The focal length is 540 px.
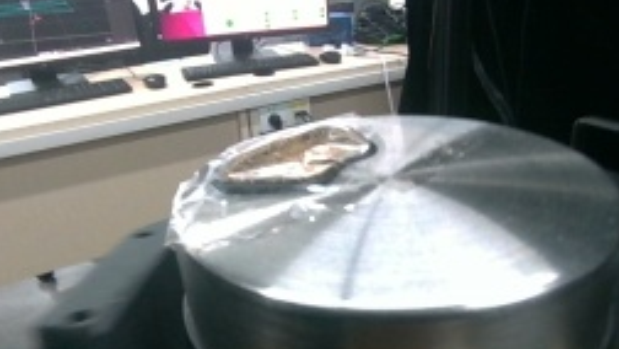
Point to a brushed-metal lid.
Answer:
(401, 244)

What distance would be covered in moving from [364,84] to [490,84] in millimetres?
498

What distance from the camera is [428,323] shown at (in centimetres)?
6.2

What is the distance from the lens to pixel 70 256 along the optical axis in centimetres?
154.6

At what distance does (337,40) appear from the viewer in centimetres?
215.7

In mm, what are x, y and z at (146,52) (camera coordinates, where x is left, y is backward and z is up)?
(550, -1874, 410)

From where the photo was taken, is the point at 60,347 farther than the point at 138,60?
No

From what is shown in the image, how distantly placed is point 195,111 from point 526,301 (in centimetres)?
158.2

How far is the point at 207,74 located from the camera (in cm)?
180.5

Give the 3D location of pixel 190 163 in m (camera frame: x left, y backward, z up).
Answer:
(0.353, -1.629, 0.031)

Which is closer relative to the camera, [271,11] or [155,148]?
[155,148]

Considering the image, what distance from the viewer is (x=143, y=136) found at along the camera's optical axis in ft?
5.073

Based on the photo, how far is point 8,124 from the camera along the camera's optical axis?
56.25 inches

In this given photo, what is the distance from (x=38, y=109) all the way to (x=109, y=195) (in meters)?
0.315

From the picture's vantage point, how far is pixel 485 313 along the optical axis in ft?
0.202

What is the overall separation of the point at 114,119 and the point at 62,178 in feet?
0.685

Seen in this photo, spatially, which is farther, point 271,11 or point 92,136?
point 271,11

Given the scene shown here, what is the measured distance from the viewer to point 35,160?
1.436m
